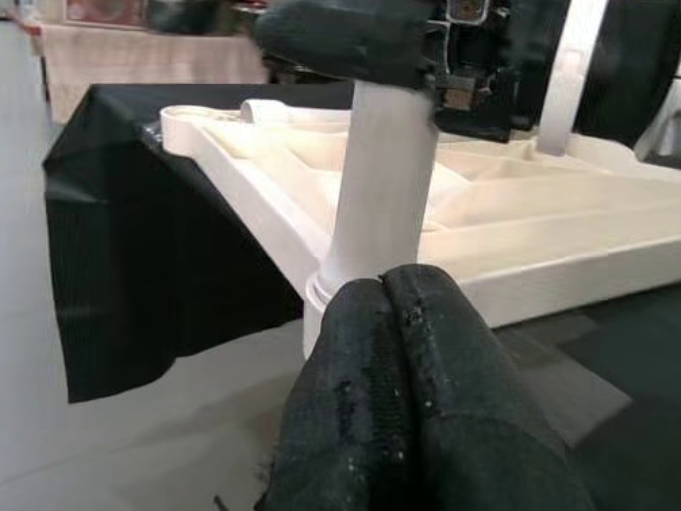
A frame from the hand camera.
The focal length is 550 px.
Query: distance camera the surface at [133, 2]
Measure in inches. Leave out the unit.
Result: 48.0
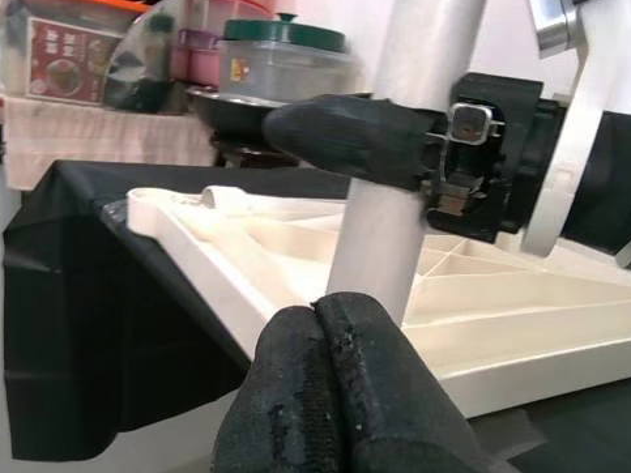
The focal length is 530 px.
Query: distance camera the surface at [268, 79]
Measure in inches. Leave out the unit.
Result: 46.5
